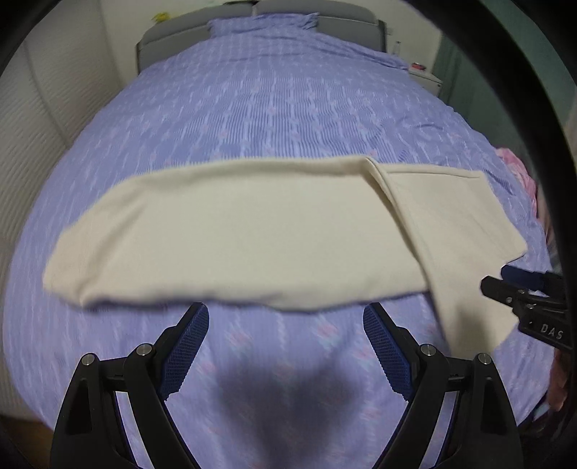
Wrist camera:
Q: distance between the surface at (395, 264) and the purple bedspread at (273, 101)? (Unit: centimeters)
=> 46.0 cm.
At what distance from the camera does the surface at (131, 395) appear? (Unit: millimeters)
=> 44 mm.
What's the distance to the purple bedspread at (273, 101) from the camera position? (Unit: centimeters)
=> 46.0 cm.
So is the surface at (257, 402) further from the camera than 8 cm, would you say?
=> Yes.
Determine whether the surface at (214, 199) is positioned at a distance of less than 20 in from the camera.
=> Yes.
